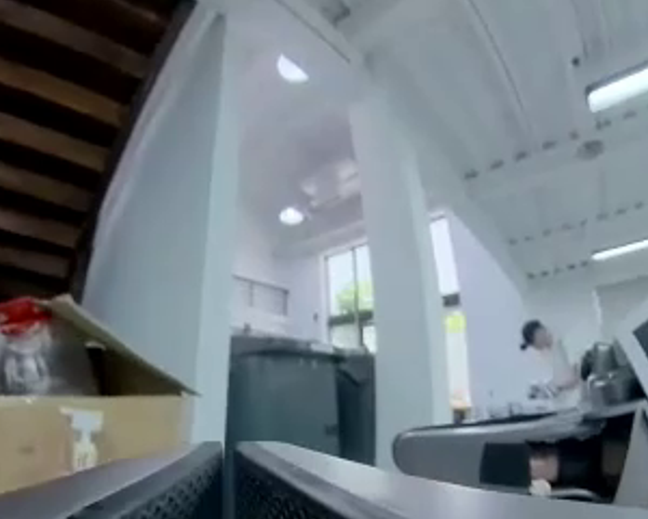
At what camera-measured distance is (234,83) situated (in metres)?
1.148

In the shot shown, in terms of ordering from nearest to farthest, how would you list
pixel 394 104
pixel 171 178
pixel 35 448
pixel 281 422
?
pixel 35 448 < pixel 281 422 < pixel 171 178 < pixel 394 104

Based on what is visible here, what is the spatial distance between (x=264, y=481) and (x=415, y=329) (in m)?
1.303

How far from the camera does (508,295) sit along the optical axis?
4.474m

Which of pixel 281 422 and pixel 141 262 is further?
pixel 141 262

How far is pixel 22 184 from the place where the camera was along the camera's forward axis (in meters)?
1.250

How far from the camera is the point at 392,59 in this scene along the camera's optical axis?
193.3 cm

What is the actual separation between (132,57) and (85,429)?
1.703 m

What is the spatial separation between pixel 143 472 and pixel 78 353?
2.302ft

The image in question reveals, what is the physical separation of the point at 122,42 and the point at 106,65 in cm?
15.9

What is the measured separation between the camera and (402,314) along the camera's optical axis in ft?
4.472

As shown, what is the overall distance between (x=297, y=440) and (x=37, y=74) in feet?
6.518

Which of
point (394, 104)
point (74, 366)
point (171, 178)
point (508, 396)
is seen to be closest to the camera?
point (74, 366)

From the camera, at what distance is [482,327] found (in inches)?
176.13

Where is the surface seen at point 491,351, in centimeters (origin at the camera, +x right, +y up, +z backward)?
(227.3, -116.9, -430.6)

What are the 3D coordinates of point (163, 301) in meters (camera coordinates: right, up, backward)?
(-0.504, -0.133, -0.941)

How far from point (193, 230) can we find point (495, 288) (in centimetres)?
461.7

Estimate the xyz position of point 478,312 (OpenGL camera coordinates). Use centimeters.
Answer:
(216.0, -69.8, -457.2)

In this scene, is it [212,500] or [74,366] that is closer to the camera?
[212,500]

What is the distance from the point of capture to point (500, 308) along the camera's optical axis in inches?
175.76

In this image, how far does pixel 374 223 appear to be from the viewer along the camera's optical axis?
158.7 cm

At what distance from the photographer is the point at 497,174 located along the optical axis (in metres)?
2.991

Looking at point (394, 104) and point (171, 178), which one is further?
point (394, 104)
